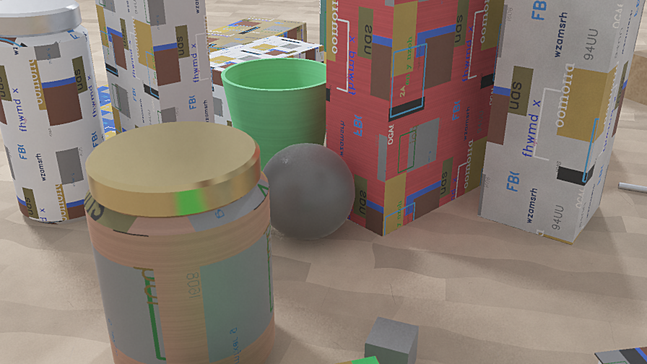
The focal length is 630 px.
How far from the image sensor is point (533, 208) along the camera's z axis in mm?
438

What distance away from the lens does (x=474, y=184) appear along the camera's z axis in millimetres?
505

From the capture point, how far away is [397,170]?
42.7 centimetres

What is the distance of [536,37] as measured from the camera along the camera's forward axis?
1.293 ft

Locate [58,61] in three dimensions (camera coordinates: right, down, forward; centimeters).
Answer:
(-17.2, -7.8, 40.7)

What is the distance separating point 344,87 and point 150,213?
0.202m

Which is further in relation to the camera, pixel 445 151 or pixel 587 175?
pixel 445 151

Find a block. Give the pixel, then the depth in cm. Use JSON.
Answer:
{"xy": [392, 341], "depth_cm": 31.0}

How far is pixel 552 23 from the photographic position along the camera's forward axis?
1.265ft

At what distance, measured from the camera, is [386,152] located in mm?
412

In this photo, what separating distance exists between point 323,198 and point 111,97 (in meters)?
0.177

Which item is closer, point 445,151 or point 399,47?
point 399,47

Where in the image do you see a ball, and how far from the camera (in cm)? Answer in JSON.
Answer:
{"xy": [308, 191], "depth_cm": 39.8}

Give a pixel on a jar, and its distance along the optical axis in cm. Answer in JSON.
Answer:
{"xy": [183, 244], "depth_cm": 26.1}

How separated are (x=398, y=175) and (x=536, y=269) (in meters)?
0.109

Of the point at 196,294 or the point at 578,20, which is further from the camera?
the point at 578,20

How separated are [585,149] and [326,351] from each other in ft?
0.693

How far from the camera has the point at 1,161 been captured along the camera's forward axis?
556 mm

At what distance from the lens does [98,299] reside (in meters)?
0.376

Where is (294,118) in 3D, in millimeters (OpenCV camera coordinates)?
(-22, -48, 473)
